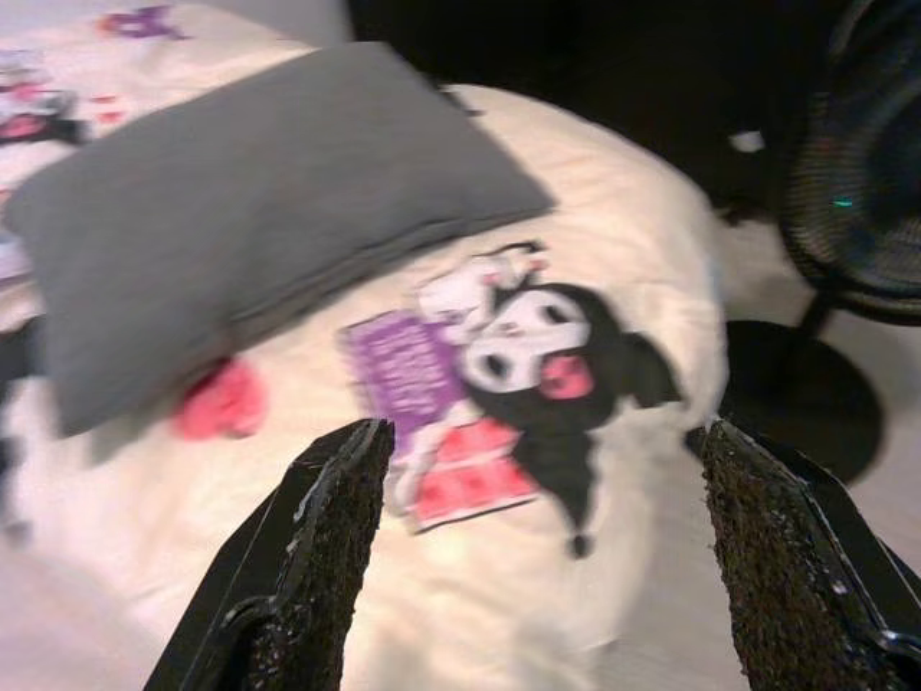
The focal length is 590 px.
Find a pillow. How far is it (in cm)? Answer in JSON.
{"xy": [209, 222], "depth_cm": 40.2}
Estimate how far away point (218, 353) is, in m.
0.422
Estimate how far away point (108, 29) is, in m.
0.830
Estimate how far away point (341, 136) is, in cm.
46.8
